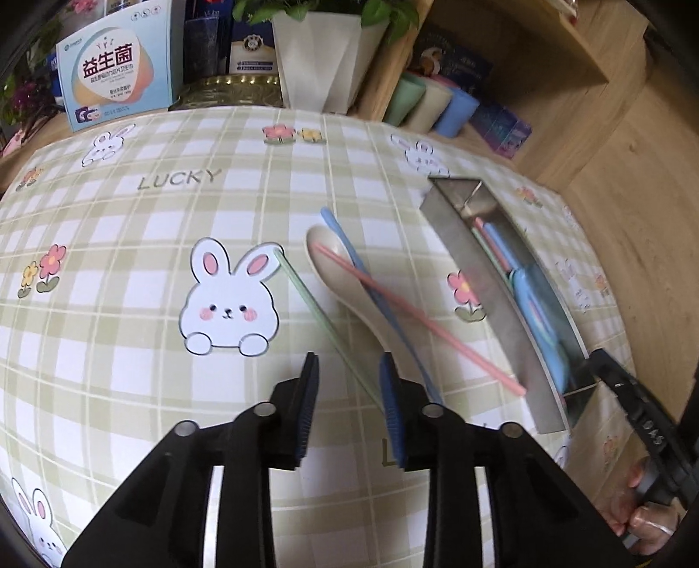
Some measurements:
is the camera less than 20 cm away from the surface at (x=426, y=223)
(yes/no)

no

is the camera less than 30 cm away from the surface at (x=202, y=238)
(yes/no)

yes

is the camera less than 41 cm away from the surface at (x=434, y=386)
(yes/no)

yes

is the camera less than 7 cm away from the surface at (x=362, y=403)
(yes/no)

no

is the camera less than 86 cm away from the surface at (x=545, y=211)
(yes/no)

yes

